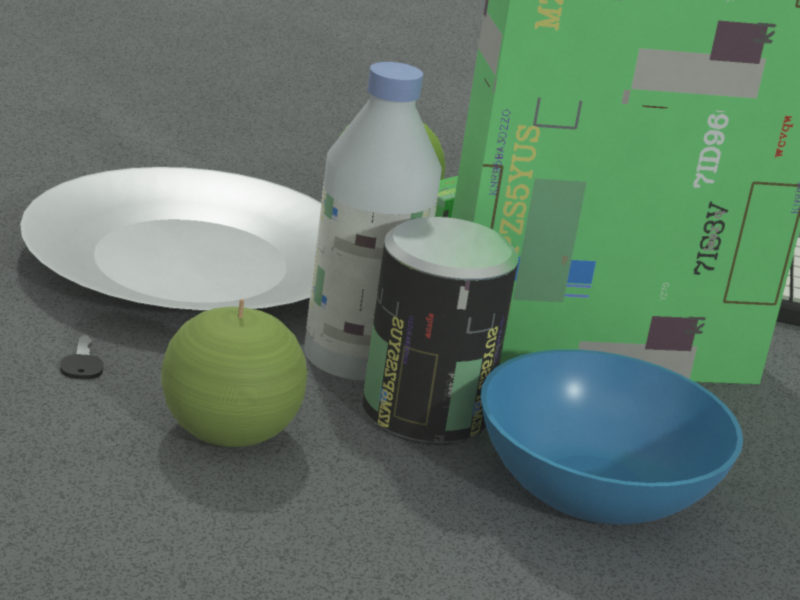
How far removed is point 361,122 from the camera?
0.91 m

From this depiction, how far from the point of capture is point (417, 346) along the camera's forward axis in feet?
2.87

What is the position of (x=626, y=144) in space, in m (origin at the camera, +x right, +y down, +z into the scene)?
(0.130, -0.089, 0.932)

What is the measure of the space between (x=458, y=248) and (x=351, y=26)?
75.9cm

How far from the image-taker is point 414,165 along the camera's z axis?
911mm

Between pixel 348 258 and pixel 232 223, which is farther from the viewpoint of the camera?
pixel 232 223

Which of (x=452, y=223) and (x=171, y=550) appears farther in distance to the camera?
(x=452, y=223)

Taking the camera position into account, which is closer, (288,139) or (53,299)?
(53,299)

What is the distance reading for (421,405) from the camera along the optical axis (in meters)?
0.89

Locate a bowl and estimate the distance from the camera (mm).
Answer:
(608, 434), 921 mm

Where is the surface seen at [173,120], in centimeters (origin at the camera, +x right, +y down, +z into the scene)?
(-18.2, -14.4, 130.3)

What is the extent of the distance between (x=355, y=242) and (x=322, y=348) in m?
0.07

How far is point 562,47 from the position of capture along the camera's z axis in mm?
898

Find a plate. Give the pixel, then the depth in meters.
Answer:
[178,237], 1.097 meters

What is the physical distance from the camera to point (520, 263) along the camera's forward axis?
3.138ft

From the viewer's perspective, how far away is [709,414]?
35.22 inches

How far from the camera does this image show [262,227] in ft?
3.68

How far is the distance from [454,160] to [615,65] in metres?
0.40

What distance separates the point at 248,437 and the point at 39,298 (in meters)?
0.22
